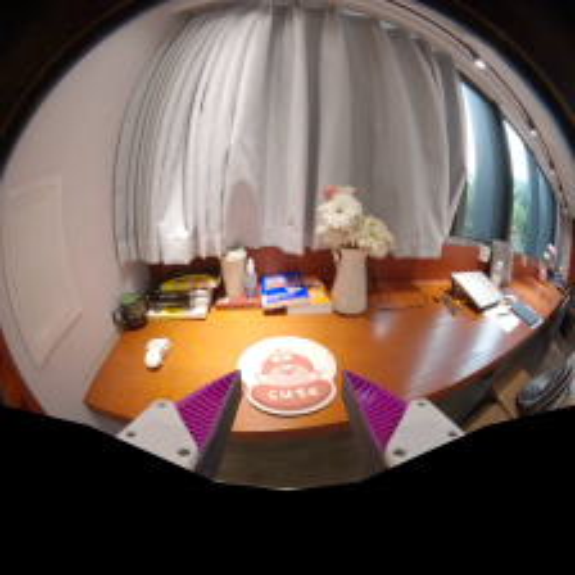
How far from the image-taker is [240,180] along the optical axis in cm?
58.8

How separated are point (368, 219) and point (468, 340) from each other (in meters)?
0.524

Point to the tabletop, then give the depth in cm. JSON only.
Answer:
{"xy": [411, 347], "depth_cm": 54.8}

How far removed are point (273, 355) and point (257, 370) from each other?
0.206ft

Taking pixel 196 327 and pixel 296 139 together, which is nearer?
pixel 296 139

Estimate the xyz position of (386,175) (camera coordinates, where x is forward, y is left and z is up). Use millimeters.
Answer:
(680, -353, 398)

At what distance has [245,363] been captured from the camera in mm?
505

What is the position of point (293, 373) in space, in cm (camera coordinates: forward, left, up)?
(47.7, -1.3, -19.4)

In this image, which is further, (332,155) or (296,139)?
(332,155)

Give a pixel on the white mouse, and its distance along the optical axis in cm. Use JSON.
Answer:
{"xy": [157, 352], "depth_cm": 47.5}

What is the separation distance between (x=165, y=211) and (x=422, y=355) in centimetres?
82.2

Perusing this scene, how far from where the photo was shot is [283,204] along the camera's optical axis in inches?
25.88

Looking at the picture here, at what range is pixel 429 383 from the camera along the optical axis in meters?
0.418

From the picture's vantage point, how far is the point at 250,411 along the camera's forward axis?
385 mm

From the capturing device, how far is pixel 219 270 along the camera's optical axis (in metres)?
0.791

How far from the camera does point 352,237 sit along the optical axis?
1.886 feet

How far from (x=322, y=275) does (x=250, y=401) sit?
611mm

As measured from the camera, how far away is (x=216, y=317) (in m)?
0.691
